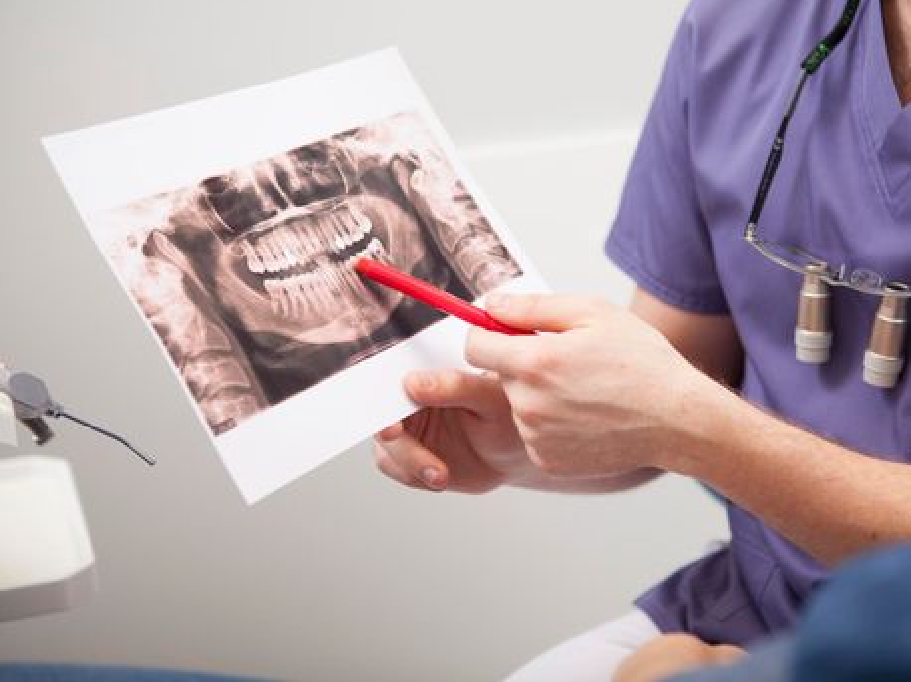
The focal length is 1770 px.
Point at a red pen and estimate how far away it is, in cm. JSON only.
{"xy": [432, 295], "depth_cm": 99.7}
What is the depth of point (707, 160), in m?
1.127
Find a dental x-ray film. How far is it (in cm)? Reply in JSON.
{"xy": [287, 253], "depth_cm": 102.0}
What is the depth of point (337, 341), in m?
1.012
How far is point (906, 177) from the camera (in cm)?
103.6
